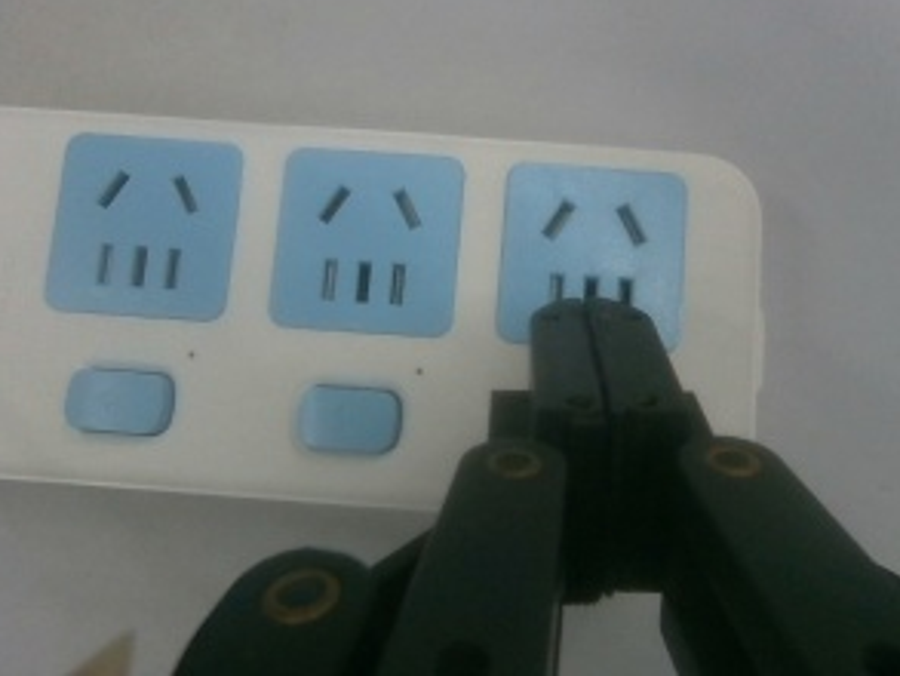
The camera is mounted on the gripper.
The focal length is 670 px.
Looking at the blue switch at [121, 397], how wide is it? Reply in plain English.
Best guess: 1.2 cm.
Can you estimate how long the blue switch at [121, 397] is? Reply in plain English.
Best guess, 1.9 cm.
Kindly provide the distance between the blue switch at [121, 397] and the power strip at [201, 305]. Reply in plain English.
About 2.1 cm, straight-line.
